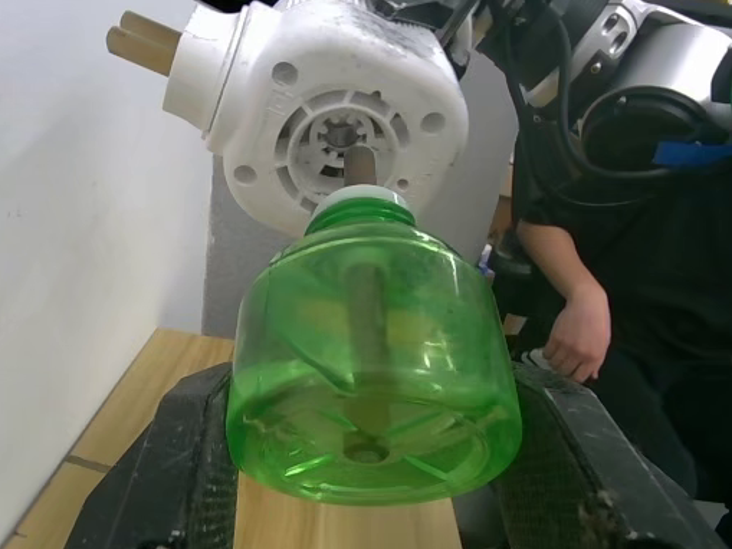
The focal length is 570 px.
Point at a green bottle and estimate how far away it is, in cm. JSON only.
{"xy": [374, 393], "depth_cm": 7.1}
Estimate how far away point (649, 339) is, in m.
0.90
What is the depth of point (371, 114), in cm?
12.7
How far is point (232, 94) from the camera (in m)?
0.12
